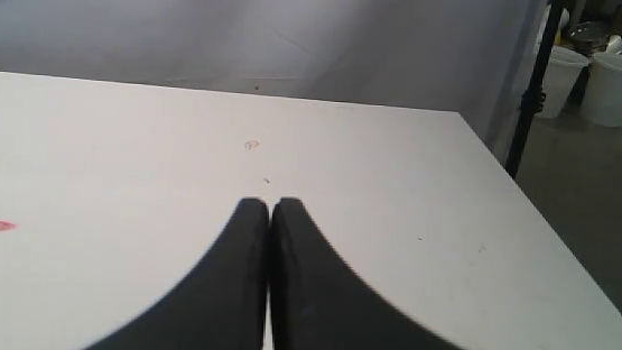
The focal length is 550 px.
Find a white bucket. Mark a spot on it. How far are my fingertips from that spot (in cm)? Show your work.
Where the fingertips would meet: pixel (269, 267), depth ≈ 12.0 cm
White bucket: pixel (603, 95), depth ≈ 258.4 cm
Forward = object depth − fingertip depth = 258.4 − 12.0 = 246.4 cm
Right of the fingertips ≈ 157.8 cm
Down from the fingertips ≈ -11.1 cm
Total distance = √(forward² + right² + down²) = √(246.4² + 157.8² + (-11.1)²) = 292.8 cm
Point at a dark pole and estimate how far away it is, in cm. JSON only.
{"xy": [534, 98], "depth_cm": 96.8}
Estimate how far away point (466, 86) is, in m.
1.040
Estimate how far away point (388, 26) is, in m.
0.977
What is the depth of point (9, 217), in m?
0.441
